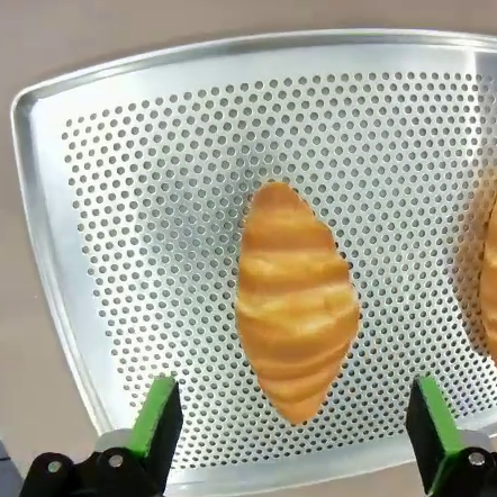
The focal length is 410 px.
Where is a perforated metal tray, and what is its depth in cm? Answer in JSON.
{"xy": [395, 128], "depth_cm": 22.4}
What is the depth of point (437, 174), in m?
0.24
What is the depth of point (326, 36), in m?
0.20
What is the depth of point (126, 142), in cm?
20.8
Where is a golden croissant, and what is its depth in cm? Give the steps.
Position in the image: (297, 301)
Edge pixels: (235, 303), (357, 303)
Apparent size = 357 - 235 = 122 px
Actual size ≈ 6.5 cm
Distance from the camera = focal length * actual size / apparent size = 410 * 6.5 / 122 = 21.8 cm
